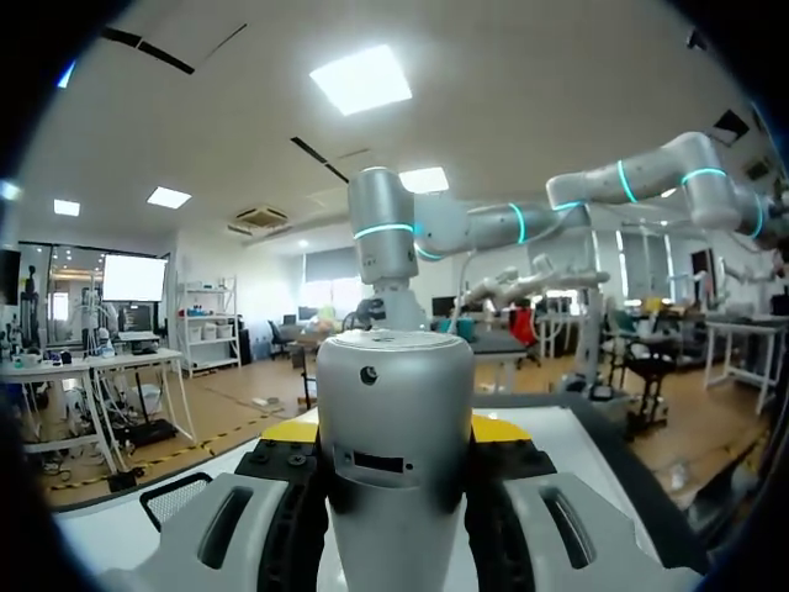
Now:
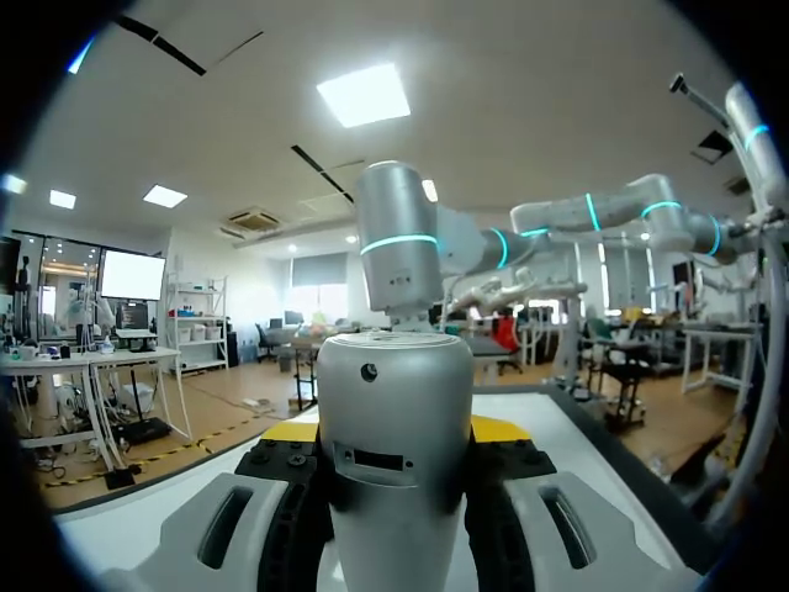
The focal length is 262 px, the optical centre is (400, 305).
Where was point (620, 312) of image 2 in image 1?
[640, 303]
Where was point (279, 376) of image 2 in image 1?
[291, 374]
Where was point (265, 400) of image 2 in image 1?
[275, 399]
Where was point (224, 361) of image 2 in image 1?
[237, 360]
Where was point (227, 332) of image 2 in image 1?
[239, 330]
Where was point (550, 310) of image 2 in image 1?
[569, 300]
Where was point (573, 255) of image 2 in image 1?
[591, 243]
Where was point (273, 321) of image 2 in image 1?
[286, 317]
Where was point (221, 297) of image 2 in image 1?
[232, 296]
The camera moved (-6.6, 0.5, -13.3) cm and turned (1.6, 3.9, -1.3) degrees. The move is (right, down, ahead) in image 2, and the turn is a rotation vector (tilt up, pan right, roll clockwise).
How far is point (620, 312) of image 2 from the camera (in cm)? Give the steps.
In image 1: (640, 303)
Lens distortion: too large to triangulate
Depth ~ 345.3 cm
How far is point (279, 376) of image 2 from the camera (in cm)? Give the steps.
In image 1: (291, 374)
Lens distortion: too large to triangulate
Depth ~ 388.8 cm
